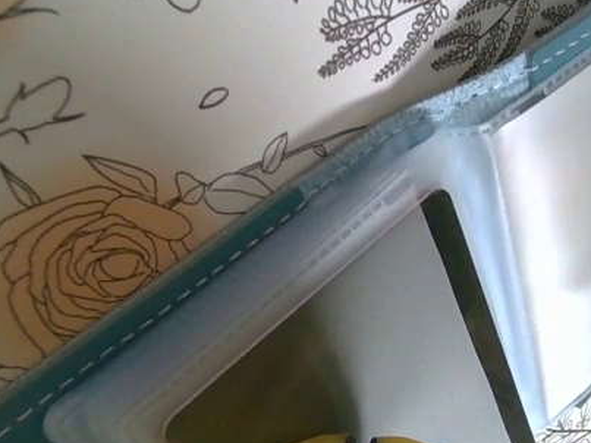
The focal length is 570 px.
Prompt: What is the distance between the camera and the surface at (427, 421)? Answer in centimeters.
Response: 10.1 cm

Prompt: How far into the scene is the surface at (324, 418), counting from the camera? Answer in centimeters.
Response: 8.9 cm

Prompt: The surface at (543, 295) vs the surface at (59, 223): is the first one nearer the camera? Reply YES or NO.
Response: NO

